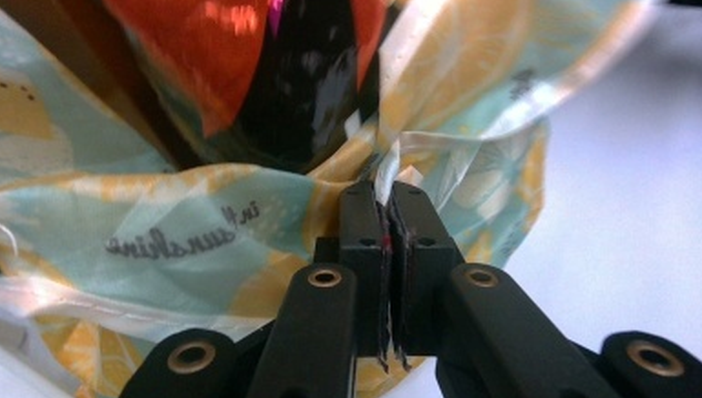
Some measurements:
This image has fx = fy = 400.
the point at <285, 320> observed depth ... 0.06m
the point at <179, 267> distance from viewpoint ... 0.10m
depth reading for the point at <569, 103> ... 0.25m
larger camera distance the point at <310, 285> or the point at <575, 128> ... the point at <575, 128>
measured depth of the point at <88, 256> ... 0.10m
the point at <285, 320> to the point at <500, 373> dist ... 0.03m
